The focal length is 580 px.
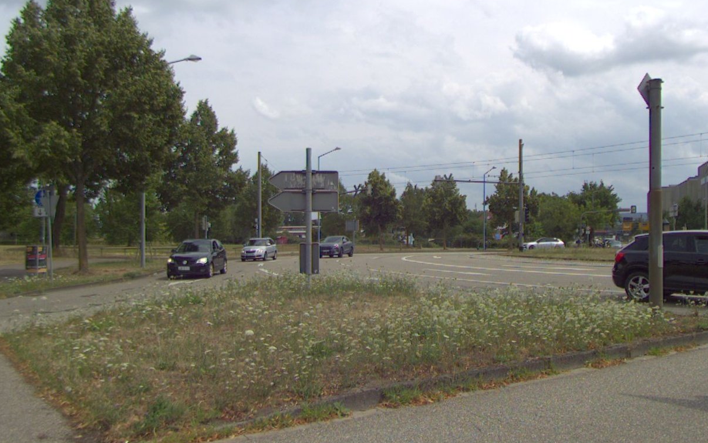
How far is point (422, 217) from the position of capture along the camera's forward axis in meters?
72.3

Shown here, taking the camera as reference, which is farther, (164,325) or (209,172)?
(209,172)

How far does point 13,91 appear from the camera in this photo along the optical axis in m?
21.7

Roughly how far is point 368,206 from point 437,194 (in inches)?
422

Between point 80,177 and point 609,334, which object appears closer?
point 609,334

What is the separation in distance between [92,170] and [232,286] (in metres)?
15.4

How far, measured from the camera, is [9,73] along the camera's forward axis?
21657 millimetres

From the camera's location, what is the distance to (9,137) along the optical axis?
19376 mm

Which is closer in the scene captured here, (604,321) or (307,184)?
(604,321)

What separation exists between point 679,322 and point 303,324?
522cm

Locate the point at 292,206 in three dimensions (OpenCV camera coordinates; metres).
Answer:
(-1.53, -0.35, 14.37)

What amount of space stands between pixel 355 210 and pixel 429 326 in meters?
61.0

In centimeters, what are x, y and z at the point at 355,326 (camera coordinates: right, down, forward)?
(2, 136, 780)

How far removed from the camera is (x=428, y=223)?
72658 mm

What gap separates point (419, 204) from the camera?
73168 mm

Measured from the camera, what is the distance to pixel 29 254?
19807mm

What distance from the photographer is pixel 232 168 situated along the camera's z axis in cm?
4420

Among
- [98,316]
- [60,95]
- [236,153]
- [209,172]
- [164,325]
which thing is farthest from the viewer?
[236,153]

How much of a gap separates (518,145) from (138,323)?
138ft

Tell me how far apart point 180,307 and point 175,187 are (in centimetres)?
3160

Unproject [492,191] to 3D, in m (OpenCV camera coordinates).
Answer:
(18.30, -3.74, 76.23)

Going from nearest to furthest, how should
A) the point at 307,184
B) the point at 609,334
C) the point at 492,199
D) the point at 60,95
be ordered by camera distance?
1. the point at 609,334
2. the point at 307,184
3. the point at 60,95
4. the point at 492,199

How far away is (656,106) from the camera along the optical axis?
30.2 ft
